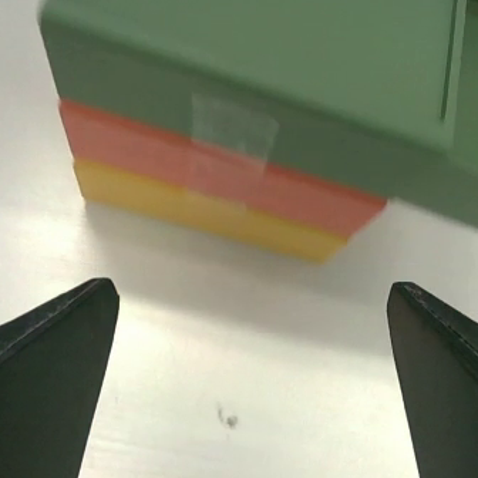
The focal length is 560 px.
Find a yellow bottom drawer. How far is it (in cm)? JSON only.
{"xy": [105, 184], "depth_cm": 38.1}
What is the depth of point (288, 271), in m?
0.451
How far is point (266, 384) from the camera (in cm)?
41.8
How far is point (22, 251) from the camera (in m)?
0.411
